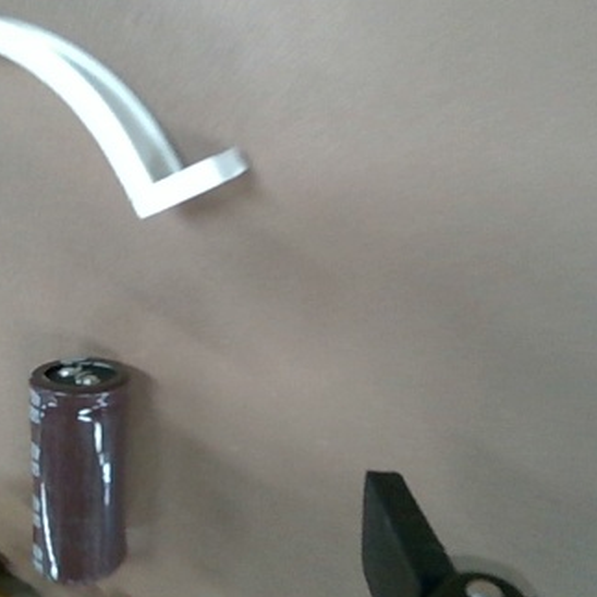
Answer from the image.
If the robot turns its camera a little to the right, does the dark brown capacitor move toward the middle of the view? no
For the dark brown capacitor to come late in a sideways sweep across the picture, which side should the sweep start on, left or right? right
